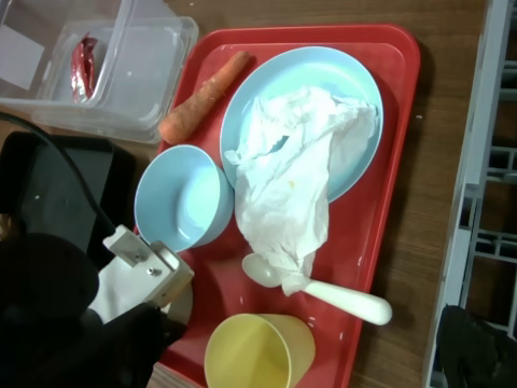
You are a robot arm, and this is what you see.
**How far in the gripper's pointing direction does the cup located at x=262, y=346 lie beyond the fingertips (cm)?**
16.8 centimetres in the pointing direction.

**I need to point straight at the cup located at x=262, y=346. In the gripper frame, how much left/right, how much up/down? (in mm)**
The gripper should go 35 millimetres left and 198 millimetres down.

